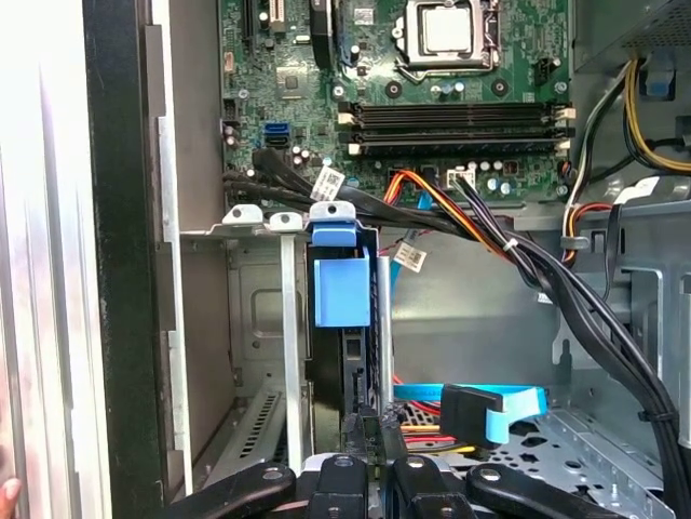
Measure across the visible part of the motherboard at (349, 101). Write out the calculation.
Physical span ≈ 24.0 cm
Opposite edges: (224, 101), (568, 101)
Span in pixels = 568 - 224 = 344 px
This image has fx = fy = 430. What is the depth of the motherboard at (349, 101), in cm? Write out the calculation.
Depth = focal length · physical span / span in pixels = 430 · 24.0 / 344 = 30.0 cm
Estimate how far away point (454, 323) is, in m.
0.324
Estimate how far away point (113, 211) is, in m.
0.144
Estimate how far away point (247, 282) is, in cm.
31.6
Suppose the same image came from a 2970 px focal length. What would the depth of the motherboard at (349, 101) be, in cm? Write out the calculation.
Depth = focal length · physical span / span in pixels = 2970 · 24.0 / 344 = 207.2 cm
